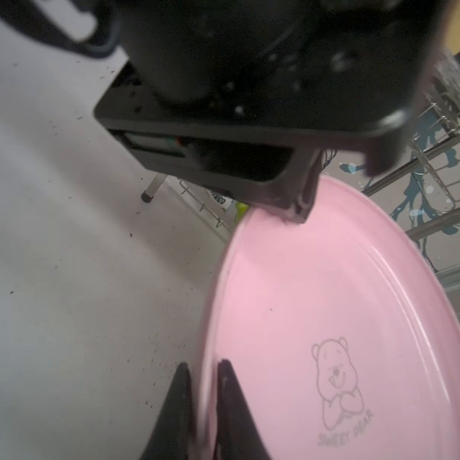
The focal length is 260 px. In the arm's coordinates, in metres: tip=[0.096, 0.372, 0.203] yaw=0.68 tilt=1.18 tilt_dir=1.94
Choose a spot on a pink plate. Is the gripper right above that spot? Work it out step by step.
Pink plate: at (331, 321)
Spot straight below the gripper: (65, 400)
Error right in the image ~ 0.081 m
Error up in the image ~ 0.028 m
Image right, in the arm's axes = (cos(yaw), sin(yaw)) = (cos(0.68), sin(0.68)) = (0.778, 0.629)
Image up, in the arm's axes = (-sin(yaw), cos(yaw)) = (-0.629, 0.778)
Move = error right * image right + error up * image up = 0.081 * (0.778, 0.629) + 0.028 * (-0.629, 0.778) = (0.045, 0.073) m
Target = tip + move = (0.096, 0.372) + (0.045, 0.073) = (0.141, 0.445) m
Distance to move = sqrt(0.045**2 + 0.073**2) = 0.086 m
Lined up (within 0.02 m)? 0.086 >= 0.02, so no
